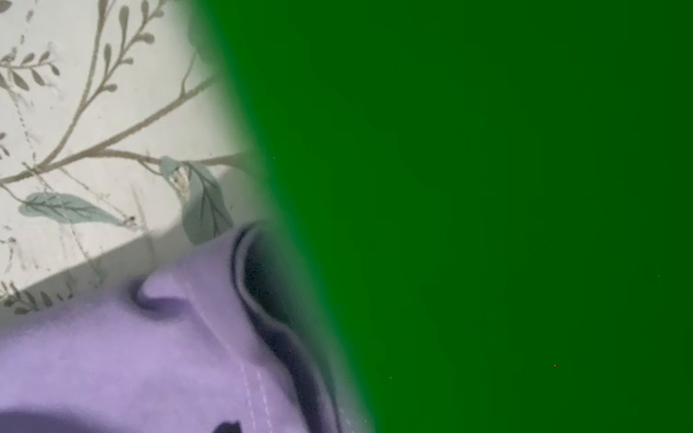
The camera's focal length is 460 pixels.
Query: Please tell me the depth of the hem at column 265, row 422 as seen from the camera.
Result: Around 12.1 centimeters.
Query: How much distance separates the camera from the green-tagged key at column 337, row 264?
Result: I can't answer that: there isn't a green-tagged key in the photo.
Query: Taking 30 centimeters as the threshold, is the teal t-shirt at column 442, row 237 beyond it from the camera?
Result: There isn't a teal t-shirt in this view.
